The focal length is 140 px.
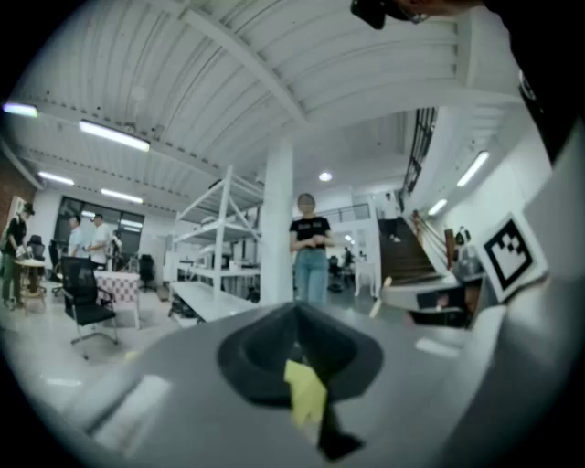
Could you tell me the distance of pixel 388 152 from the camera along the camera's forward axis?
474.6 centimetres

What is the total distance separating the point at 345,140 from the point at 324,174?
6.487ft

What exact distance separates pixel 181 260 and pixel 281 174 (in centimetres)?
480.0

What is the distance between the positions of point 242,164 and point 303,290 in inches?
93.64

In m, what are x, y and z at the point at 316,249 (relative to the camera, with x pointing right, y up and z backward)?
(0.215, -0.133, -1.220)

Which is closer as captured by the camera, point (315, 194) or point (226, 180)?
point (226, 180)

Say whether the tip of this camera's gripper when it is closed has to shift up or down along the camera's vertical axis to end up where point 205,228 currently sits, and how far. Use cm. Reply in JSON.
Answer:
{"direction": "up", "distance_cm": 11.3}

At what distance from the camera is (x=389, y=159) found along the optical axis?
5.092 m

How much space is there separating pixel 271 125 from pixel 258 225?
504.4cm

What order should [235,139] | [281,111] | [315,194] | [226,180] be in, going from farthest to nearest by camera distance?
[315,194], [235,139], [281,111], [226,180]

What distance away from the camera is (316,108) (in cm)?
128.5

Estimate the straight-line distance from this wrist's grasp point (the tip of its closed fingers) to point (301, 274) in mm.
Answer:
1128

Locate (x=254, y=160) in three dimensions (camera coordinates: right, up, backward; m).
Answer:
(-0.680, 1.320, -2.240)

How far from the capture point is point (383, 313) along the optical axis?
1.753m

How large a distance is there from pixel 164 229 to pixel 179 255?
41.00 inches

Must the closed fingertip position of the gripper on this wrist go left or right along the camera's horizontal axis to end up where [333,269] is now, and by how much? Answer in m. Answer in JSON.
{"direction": "right", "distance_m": 1.466}

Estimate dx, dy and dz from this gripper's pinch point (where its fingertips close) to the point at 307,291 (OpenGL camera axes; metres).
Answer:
(0.123, -0.449, -1.049)

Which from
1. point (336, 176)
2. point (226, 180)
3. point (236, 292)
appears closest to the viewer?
point (226, 180)

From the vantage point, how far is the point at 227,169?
2.411 meters

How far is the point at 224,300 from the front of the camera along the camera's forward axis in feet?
4.761

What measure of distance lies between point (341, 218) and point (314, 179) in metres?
2.363

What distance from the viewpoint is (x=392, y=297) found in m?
0.132

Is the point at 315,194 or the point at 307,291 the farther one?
the point at 315,194

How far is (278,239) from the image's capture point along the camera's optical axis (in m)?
1.252

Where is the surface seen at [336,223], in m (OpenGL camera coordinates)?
(2.156, 0.530, -6.551)

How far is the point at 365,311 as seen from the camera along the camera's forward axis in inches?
80.95

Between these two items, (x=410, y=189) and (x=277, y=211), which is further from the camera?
(x=410, y=189)
